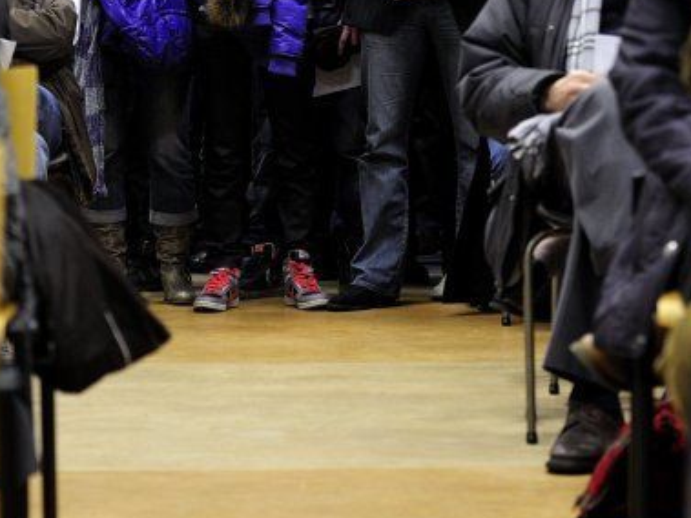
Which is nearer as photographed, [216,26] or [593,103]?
[593,103]

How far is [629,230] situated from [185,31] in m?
3.39

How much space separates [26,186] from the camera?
3579mm

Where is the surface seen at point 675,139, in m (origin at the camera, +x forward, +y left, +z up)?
(3.64, -0.52, 0.19)

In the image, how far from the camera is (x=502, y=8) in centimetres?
490

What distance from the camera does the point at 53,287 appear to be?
3.56 metres

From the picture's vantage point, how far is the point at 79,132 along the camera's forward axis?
6.40 metres

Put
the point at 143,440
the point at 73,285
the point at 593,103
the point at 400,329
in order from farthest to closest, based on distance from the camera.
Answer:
the point at 400,329 > the point at 143,440 > the point at 593,103 > the point at 73,285

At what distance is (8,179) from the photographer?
347 centimetres

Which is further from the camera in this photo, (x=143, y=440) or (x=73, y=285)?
(x=143, y=440)

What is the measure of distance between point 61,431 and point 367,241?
2006 mm

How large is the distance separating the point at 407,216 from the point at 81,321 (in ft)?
11.8

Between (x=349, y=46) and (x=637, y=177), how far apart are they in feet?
10.7

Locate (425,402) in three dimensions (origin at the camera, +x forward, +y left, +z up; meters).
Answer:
(5.55, -0.19, -0.34)

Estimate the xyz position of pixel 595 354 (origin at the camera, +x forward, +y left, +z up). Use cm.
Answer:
(392, -42, -16)

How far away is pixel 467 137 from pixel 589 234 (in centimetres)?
271

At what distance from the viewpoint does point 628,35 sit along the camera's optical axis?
12.4 feet

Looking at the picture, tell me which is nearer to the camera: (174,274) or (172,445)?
(172,445)

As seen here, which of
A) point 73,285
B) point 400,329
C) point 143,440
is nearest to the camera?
point 73,285

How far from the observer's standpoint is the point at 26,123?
12.0 ft

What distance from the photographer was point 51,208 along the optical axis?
3582mm

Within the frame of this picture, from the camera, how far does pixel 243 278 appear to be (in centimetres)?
755

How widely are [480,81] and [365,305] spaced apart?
2353mm
